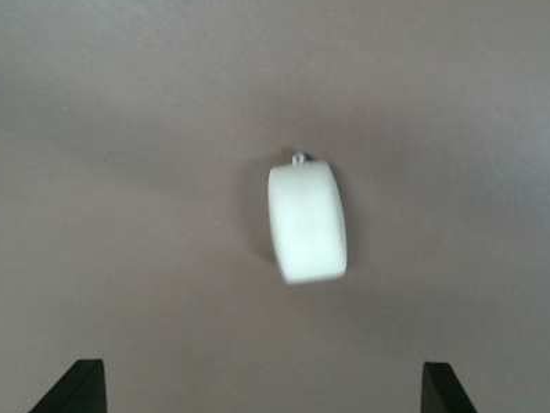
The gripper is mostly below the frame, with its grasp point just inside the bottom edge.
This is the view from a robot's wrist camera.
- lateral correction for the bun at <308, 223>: right
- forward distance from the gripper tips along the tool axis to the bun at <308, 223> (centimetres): 10.8
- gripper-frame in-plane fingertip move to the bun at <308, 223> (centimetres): right 1.6 / up 3.6
